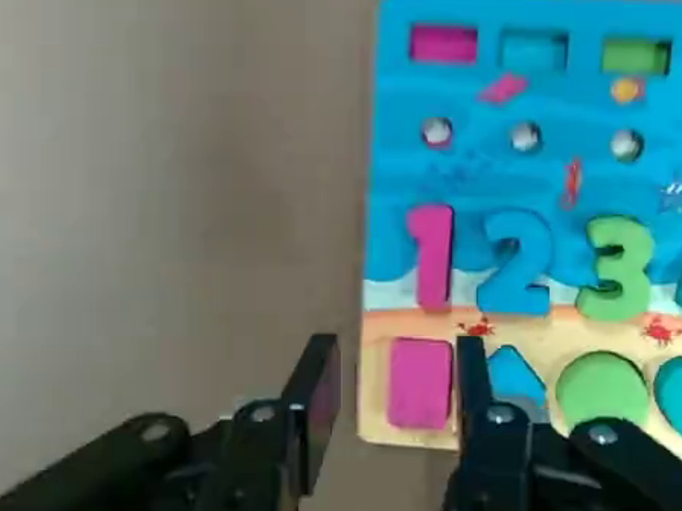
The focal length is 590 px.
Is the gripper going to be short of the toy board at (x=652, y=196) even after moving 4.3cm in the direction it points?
Yes.

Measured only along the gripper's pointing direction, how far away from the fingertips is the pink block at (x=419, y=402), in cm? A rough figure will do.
I'd say 6cm.

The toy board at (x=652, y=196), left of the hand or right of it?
Going by the photo, right.

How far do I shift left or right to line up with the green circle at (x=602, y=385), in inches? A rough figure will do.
From here, 3in right.

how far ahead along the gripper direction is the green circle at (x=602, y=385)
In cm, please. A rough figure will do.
Something like 6cm.

